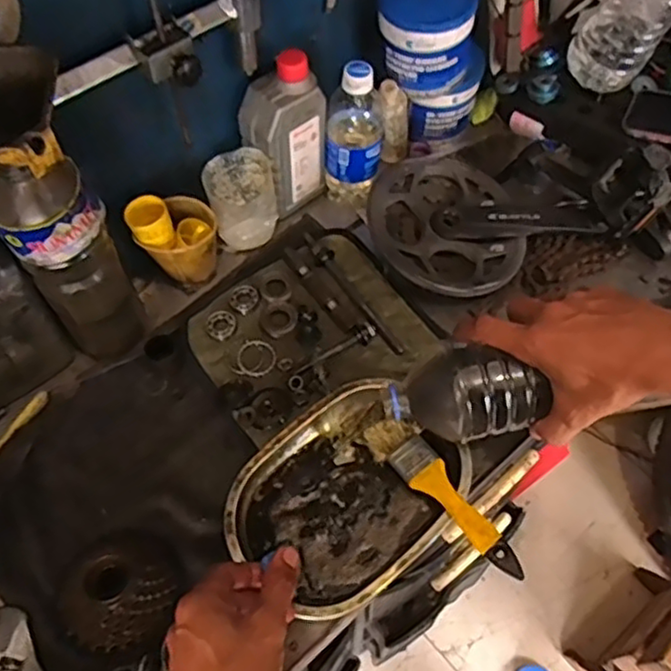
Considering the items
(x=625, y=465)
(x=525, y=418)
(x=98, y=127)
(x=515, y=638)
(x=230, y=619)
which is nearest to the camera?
(x=230, y=619)

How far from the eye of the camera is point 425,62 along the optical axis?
2.321 feet

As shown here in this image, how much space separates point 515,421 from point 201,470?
0.949 feet

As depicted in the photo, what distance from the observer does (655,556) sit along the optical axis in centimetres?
138.0

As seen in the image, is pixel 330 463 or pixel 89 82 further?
pixel 330 463

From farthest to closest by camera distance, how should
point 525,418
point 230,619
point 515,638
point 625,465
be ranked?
1. point 625,465
2. point 515,638
3. point 525,418
4. point 230,619

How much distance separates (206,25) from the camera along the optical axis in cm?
56.4

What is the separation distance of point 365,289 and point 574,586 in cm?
95.0

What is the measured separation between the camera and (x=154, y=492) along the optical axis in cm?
61.1

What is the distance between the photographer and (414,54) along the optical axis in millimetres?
700

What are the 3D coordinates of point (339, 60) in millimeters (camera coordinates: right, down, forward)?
(4, -301, 730)

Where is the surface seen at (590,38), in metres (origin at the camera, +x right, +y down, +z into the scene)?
(0.301, -0.350, 0.785)

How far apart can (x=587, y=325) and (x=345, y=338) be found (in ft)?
0.908

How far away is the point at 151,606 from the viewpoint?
0.540 m

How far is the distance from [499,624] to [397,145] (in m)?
0.988

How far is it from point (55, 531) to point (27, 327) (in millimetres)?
182

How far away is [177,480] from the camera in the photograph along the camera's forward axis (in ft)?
2.022

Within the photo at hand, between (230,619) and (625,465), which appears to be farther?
(625,465)

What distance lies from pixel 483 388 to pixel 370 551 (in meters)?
0.174

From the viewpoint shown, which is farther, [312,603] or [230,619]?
[312,603]

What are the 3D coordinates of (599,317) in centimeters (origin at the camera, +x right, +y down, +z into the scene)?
(18.4, -1.2, 46.4)

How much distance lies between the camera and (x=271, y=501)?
58.8cm

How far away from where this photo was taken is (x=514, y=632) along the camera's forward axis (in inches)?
51.60
